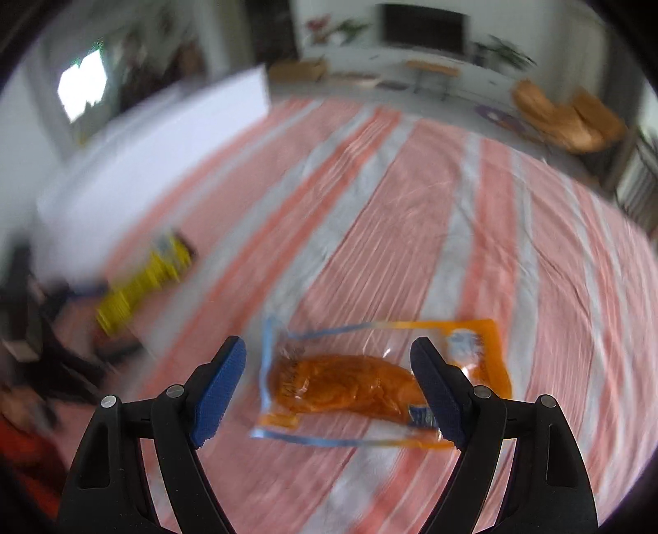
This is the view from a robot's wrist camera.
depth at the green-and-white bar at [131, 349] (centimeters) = not found
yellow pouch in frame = Y
